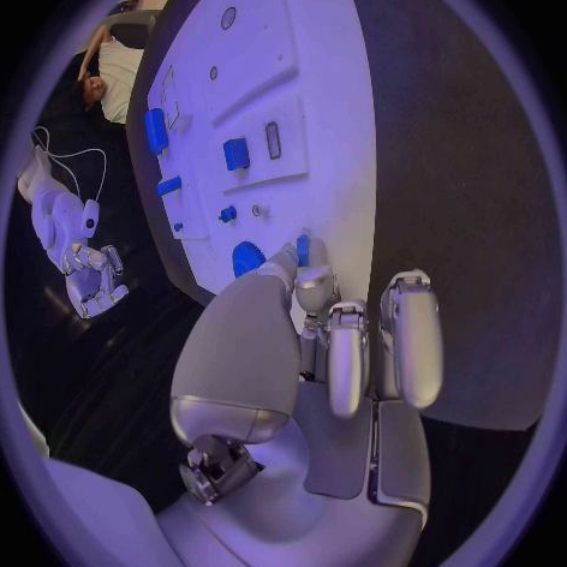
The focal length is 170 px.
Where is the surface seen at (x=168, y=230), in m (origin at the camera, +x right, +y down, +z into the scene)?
(-0.315, -0.118, 0.379)

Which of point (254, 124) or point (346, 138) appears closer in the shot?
point (346, 138)

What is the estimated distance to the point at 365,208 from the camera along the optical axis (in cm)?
11.5

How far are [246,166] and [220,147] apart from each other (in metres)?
0.047

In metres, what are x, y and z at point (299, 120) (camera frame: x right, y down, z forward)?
(0.012, -0.100, 0.102)

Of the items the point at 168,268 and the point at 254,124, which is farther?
the point at 168,268

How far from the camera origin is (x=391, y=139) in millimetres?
82

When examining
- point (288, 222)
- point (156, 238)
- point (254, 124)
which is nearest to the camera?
point (254, 124)

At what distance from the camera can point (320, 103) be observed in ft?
0.298

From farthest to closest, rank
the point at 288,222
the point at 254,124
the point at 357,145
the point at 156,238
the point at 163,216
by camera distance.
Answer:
the point at 156,238 > the point at 163,216 > the point at 288,222 > the point at 254,124 > the point at 357,145

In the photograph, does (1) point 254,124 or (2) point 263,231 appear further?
(2) point 263,231

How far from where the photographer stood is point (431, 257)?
0.098m

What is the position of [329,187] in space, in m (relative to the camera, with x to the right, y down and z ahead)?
(0.037, -0.063, 0.122)

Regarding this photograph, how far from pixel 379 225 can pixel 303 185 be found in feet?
0.227

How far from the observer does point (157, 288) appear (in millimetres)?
804

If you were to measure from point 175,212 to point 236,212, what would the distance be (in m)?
0.165

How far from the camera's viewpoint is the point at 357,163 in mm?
102

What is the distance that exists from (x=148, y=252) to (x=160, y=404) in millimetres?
585

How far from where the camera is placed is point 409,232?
103mm

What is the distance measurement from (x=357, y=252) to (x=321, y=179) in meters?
0.059

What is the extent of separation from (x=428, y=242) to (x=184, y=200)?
0.316 m

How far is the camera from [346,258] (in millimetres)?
143

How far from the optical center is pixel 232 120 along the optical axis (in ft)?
0.434
